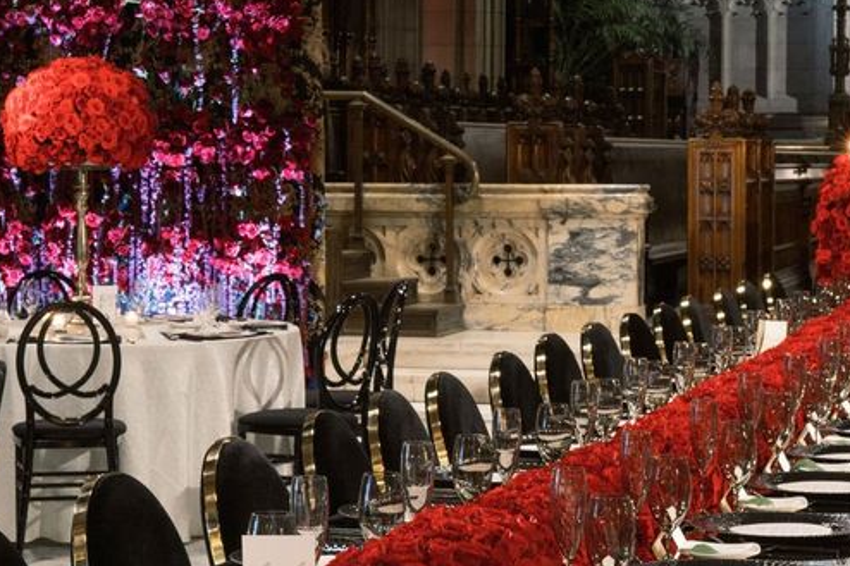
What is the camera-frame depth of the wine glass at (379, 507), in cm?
385.5
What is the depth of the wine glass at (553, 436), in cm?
532.4
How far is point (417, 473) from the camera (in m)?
3.828
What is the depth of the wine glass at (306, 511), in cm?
361.3
